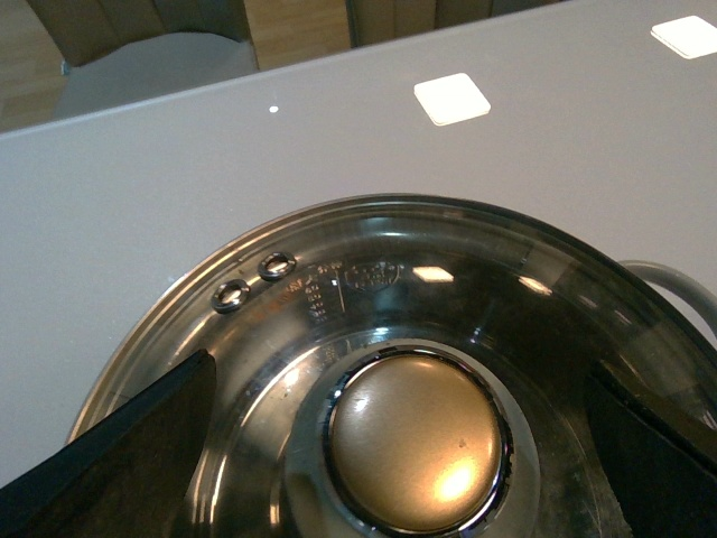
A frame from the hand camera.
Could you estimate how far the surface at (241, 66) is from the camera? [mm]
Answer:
approximately 1062 millimeters
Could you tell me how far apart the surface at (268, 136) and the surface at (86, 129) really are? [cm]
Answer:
approximately 20.7 centimeters
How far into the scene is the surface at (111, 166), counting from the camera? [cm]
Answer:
approximately 45.9 centimeters
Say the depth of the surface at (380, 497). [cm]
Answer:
approximately 9.6 centimeters
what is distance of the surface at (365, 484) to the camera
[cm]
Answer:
approximately 9.8 centimeters
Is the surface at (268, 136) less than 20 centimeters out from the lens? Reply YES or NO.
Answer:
NO
